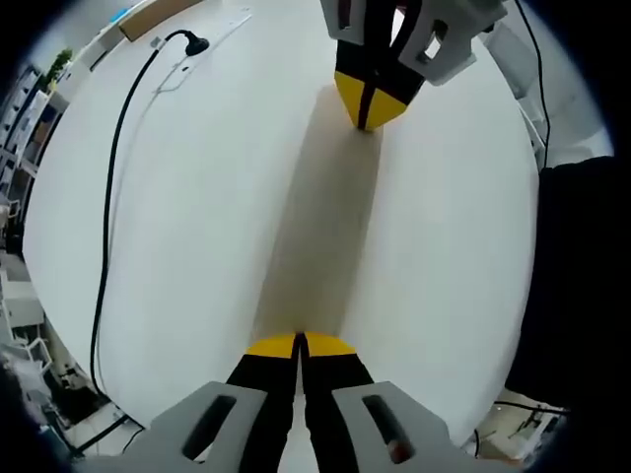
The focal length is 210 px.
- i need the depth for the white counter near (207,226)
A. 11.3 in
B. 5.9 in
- B
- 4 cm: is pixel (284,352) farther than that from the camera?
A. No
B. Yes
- B
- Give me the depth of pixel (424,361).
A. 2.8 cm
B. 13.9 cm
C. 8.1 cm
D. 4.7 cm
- B
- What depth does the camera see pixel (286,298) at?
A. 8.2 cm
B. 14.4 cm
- B
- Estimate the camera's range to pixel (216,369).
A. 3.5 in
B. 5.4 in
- B
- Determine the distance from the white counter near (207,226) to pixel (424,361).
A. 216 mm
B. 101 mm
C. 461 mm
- A
